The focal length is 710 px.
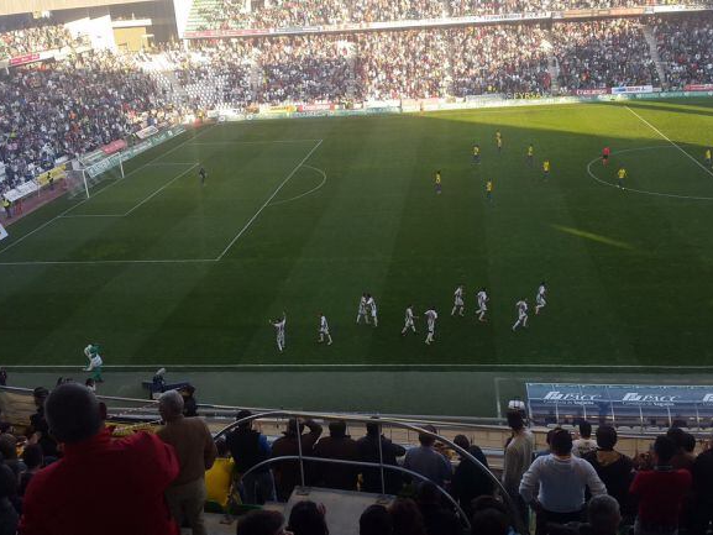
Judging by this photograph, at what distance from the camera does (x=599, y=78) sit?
182ft

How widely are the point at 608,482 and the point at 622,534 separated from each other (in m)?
0.55

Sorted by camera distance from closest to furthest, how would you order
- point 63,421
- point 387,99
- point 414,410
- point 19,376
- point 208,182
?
point 63,421, point 414,410, point 19,376, point 208,182, point 387,99

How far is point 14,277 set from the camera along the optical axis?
1084 inches

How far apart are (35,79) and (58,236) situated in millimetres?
27543

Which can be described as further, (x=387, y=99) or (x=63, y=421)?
(x=387, y=99)

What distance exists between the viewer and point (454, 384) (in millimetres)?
18149

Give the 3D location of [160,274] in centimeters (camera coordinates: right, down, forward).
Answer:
(-723, 27, 2640)

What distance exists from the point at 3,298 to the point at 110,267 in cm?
387

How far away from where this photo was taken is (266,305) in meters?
23.1

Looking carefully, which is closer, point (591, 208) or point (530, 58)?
point (591, 208)

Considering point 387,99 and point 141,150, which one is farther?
point 387,99

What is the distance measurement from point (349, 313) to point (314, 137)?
26861mm

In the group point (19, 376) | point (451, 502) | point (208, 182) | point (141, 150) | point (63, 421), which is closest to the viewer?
point (63, 421)

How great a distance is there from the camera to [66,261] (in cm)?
2868

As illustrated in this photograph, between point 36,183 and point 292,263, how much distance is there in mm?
19758

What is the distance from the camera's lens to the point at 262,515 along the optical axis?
419cm

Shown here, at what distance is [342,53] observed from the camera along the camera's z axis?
63858 mm

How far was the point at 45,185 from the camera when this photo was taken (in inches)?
1552

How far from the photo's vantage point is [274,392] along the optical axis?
18.6 metres

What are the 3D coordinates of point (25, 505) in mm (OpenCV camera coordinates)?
(-1719, 1238, 3730)

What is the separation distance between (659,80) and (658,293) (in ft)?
126

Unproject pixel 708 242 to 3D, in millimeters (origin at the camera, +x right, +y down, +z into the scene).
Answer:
(12477, -876, 25210)
